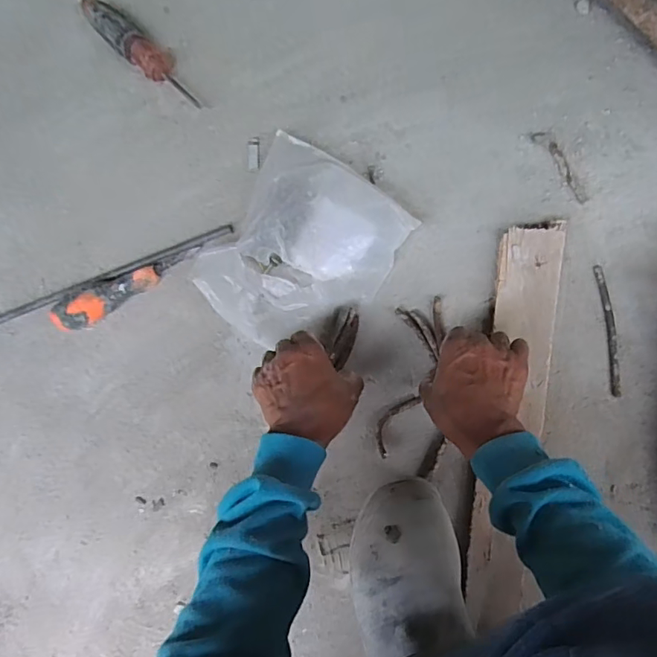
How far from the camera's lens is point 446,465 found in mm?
501

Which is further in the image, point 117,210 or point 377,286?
point 117,210

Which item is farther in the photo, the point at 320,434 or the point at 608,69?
the point at 608,69

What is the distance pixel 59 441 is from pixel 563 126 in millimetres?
618

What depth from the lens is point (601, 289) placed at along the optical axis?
493 mm

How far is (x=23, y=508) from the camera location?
22.47 inches

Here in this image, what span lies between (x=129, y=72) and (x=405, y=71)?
0.291 metres

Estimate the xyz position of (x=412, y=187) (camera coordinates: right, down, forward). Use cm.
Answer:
(9.0, -14.2, 54.2)

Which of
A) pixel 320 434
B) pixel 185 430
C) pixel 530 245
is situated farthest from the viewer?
pixel 185 430

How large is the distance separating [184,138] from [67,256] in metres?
0.178

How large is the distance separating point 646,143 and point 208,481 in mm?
561

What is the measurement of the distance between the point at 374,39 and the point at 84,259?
1.250ft

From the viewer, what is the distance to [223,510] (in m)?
0.392

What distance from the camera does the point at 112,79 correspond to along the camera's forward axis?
0.600 m

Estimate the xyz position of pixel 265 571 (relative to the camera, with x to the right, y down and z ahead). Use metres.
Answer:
(-0.043, 0.174, 0.352)

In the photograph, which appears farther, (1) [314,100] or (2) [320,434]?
(1) [314,100]

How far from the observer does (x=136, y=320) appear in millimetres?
578

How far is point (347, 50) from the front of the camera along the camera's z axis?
1.855ft

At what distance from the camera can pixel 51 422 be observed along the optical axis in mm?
571

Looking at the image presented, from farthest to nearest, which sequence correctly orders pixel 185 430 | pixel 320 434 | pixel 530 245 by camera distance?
pixel 185 430, pixel 530 245, pixel 320 434

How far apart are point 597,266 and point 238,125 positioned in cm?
39.8

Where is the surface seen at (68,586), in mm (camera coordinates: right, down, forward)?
(-278, 282, 554)

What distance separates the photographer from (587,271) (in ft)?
1.638
